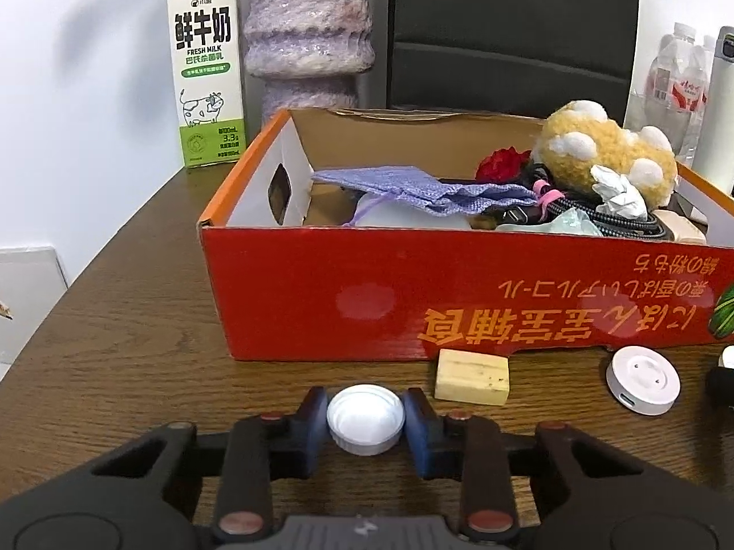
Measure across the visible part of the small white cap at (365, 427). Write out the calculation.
Physical size ~ 2.5 cm
Endpoints: (365, 384), (365, 456)
Apparent size = 456 - 384 = 72 px
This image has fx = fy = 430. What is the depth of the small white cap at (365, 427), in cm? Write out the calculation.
Depth = focal length * physical size / apparent size = 430 * 2.5 / 72 = 14.9 cm
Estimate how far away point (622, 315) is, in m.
0.182
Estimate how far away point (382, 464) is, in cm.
15.5
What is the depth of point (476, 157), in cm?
36.2
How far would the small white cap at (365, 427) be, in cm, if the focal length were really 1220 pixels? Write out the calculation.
Depth = focal length * physical size / apparent size = 1220 * 2.5 / 72 = 42.4 cm
